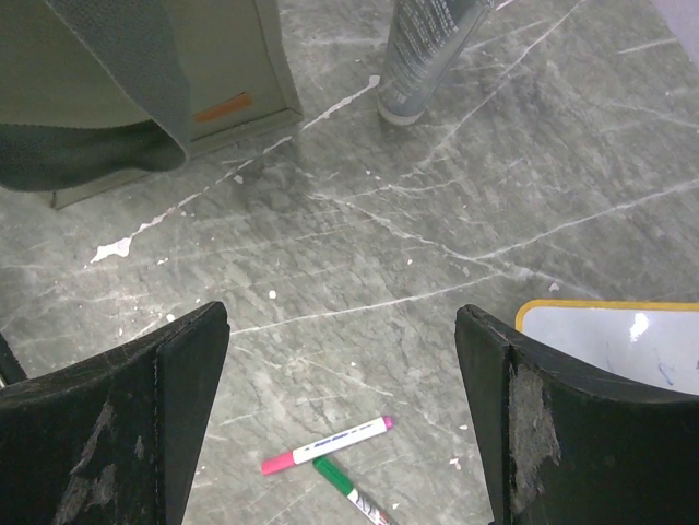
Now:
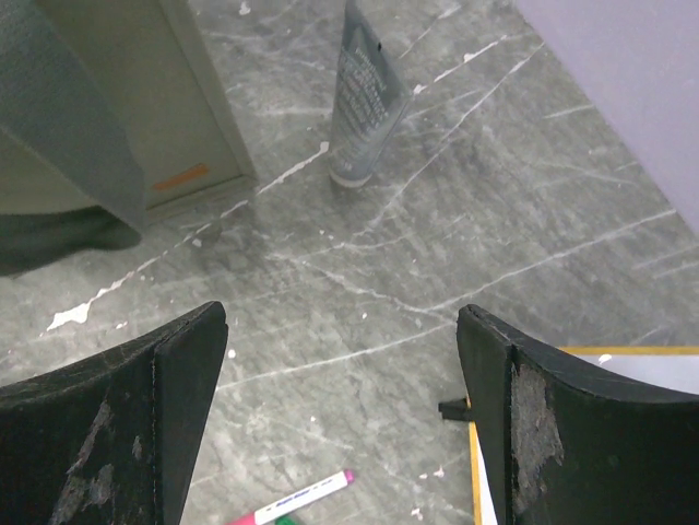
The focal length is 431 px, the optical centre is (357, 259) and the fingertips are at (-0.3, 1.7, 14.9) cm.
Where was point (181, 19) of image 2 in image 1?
out of view
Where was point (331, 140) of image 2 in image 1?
[383, 72]
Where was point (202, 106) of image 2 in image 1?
[254, 24]
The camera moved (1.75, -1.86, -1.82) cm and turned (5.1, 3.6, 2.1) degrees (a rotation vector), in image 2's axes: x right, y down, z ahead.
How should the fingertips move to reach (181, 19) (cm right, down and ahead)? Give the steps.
Same point in image 1: out of view, so can't triangulate
Depth by eye ≈ 20.7 cm
Right of the camera ≈ -8.6 cm
Down from the camera ≈ -11.7 cm
Offset = (right, down, depth) - fingertips = (-8.6, -11.7, 20.7) - (-0.3, 1.7, 14.9) = (-8.3, -13.4, 5.8) cm
Between the fingers? no
